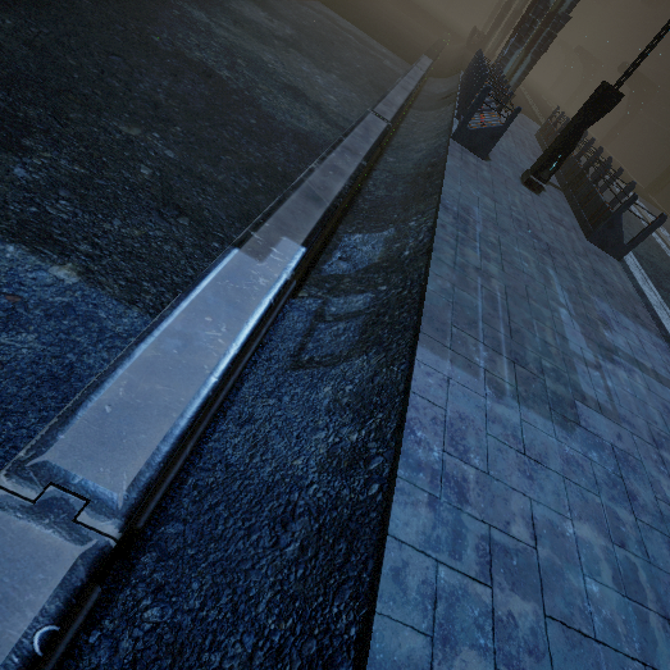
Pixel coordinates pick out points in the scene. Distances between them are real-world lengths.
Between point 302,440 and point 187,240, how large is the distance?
2.97 m

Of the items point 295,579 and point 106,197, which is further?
point 106,197

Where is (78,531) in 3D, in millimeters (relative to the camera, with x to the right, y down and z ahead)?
(-1303, 1003, 2085)

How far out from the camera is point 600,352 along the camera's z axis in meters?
5.72

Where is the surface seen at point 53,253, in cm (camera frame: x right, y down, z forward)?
(-271, -78, 404)

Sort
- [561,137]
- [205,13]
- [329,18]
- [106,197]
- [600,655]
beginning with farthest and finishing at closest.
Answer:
1. [329,18]
2. [205,13]
3. [561,137]
4. [106,197]
5. [600,655]

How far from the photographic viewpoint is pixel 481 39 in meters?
34.2

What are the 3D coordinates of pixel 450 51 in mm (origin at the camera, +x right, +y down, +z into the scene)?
(9571, -23303, 34470)

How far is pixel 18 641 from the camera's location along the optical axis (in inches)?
68.6

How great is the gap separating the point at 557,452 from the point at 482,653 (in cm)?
209

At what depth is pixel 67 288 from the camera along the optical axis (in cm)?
385

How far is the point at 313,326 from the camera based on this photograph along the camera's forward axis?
477cm

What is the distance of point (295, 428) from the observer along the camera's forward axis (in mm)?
3591

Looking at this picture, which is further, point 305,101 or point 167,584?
point 305,101

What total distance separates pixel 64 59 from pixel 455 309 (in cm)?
696

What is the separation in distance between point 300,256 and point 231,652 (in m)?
3.51

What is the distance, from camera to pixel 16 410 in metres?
3.00

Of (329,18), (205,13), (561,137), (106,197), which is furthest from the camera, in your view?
(329,18)

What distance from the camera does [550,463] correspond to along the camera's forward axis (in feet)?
11.8

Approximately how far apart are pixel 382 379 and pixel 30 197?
4082mm

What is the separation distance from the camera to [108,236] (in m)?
4.50

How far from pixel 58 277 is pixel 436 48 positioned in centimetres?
2935
